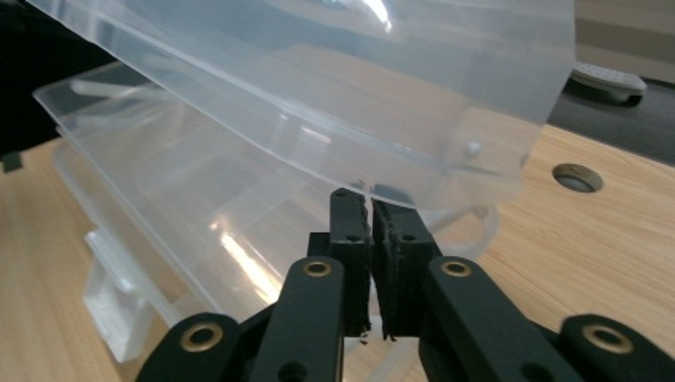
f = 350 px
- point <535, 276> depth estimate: 292 mm.
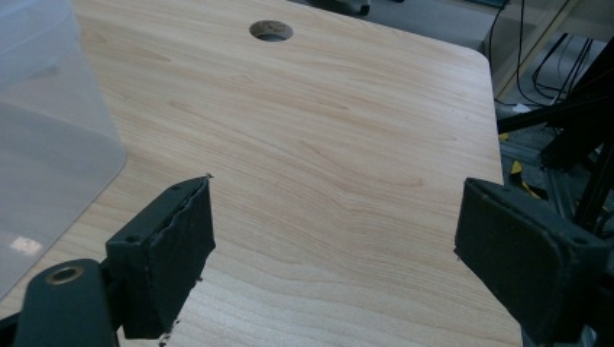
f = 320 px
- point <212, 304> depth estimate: 166 mm.
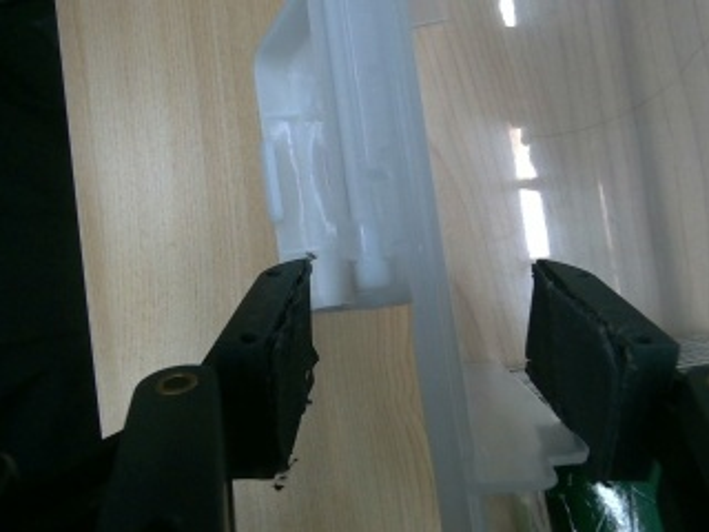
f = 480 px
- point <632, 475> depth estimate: 68 mm.
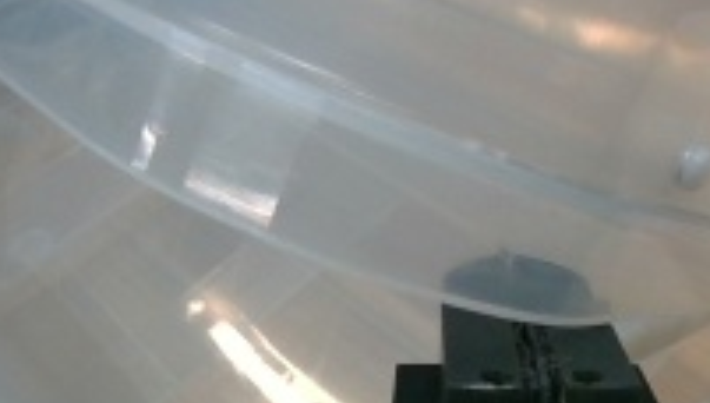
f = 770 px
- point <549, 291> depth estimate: 116 mm.
